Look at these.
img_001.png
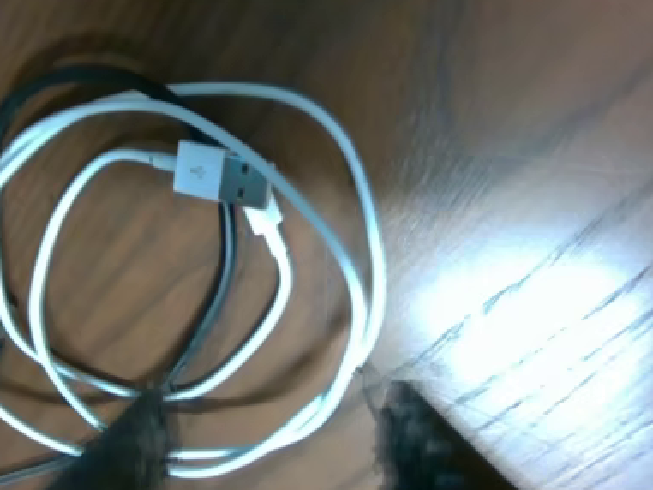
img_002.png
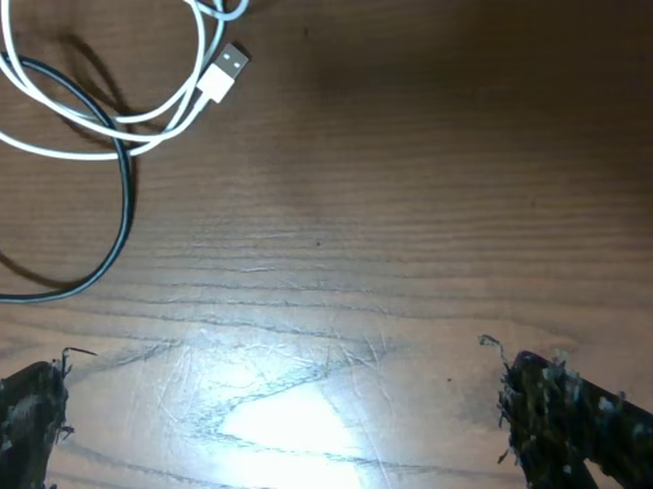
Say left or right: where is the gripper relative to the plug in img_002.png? right
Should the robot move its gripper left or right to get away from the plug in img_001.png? right
